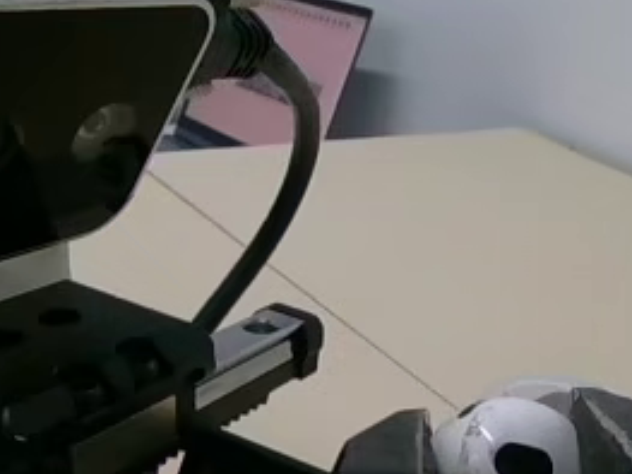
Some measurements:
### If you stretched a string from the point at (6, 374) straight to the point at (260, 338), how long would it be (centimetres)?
4.6 centimeters.

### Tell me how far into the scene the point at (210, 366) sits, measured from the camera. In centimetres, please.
14.1 centimeters.

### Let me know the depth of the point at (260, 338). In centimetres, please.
15.9 centimeters.

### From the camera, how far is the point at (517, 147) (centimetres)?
86.1 centimeters.

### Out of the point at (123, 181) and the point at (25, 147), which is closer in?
The point at (25, 147).

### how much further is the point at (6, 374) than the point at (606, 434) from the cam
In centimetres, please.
4.1 centimeters.

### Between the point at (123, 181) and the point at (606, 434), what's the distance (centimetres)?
8.2 centimeters.

